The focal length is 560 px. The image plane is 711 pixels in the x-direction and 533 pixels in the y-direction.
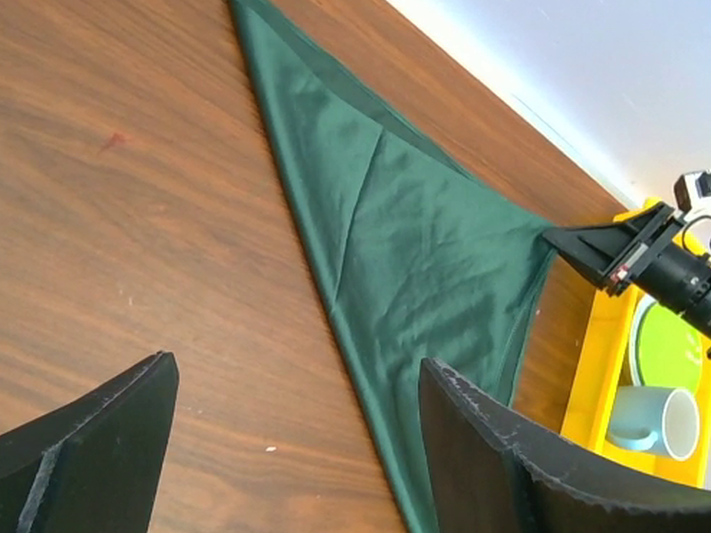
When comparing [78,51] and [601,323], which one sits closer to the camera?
[78,51]

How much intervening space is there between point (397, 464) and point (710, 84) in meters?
0.54

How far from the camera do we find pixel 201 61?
478mm

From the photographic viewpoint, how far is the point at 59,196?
0.40m

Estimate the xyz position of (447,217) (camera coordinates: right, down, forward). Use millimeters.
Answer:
(101, -54, 627)

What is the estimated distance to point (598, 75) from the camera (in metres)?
0.67

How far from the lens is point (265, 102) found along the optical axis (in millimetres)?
507

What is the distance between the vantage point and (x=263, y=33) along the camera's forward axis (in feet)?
1.69

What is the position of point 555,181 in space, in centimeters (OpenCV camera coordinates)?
(26.0, -11.1, 74.6)

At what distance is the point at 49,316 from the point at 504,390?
0.48 m

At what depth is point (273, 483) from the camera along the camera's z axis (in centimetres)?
47.6

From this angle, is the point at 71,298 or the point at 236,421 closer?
the point at 71,298

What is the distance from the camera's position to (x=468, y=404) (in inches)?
4.30

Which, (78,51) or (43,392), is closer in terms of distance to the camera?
(43,392)

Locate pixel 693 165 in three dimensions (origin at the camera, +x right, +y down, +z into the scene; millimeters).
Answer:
(449, -134, 766)

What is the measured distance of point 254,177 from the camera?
49.6 centimetres

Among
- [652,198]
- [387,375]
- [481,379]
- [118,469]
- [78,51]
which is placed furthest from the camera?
[652,198]

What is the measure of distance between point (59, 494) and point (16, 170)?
0.38m

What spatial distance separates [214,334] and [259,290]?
0.06 metres

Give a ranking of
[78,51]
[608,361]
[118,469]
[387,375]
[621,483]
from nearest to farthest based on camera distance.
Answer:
[621,483] → [118,469] → [78,51] → [387,375] → [608,361]

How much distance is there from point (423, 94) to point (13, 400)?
0.49m

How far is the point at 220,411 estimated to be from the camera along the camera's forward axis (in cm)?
45.6

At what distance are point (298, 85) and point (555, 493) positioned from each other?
1.679 feet
